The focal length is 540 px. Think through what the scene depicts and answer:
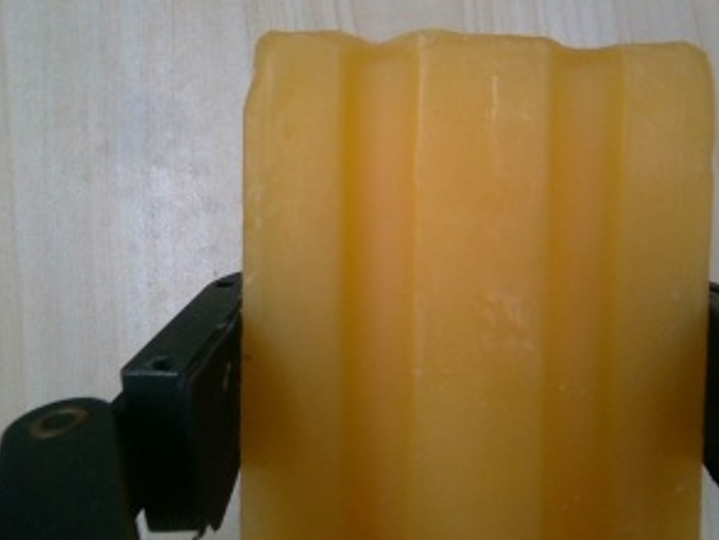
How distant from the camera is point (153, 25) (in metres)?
0.19

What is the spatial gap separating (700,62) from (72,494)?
0.313 ft

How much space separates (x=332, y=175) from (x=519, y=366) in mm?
38

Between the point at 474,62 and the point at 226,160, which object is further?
the point at 226,160

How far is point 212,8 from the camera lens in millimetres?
189

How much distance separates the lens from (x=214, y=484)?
0.248 ft

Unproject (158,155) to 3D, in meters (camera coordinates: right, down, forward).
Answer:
(-0.068, -0.039, 0.187)

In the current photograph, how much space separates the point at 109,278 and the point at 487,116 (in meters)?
0.15

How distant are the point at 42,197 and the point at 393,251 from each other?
160 millimetres

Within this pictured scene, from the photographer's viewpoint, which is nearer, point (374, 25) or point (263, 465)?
point (263, 465)

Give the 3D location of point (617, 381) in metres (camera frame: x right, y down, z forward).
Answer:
(0.037, 0.016, 0.073)

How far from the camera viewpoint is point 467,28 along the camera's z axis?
0.18 meters

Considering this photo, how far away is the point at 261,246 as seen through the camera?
7.9 centimetres

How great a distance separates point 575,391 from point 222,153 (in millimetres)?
147

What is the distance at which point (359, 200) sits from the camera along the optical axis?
0.08m

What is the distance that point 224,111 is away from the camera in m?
0.19

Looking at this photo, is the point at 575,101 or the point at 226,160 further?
the point at 226,160

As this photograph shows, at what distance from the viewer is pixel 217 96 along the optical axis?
187 mm

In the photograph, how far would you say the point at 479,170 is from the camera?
2.86 inches

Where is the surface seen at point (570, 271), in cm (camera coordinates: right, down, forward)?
(3.0, 0.0, 7.3)

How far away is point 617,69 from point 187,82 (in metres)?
0.15
